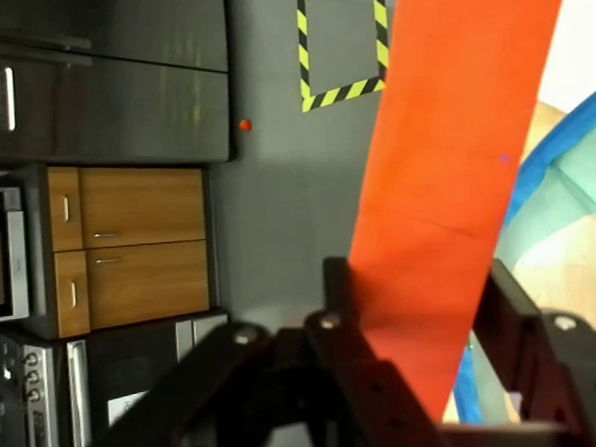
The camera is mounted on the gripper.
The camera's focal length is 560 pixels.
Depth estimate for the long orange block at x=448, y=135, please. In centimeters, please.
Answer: 14.0
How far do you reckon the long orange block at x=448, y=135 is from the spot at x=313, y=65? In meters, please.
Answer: 2.258
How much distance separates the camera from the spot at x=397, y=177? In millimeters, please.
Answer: 146
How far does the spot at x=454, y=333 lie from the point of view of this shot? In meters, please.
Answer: 0.154
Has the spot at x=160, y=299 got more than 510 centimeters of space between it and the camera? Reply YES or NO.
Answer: NO
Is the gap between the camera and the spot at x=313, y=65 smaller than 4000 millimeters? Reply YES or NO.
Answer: YES
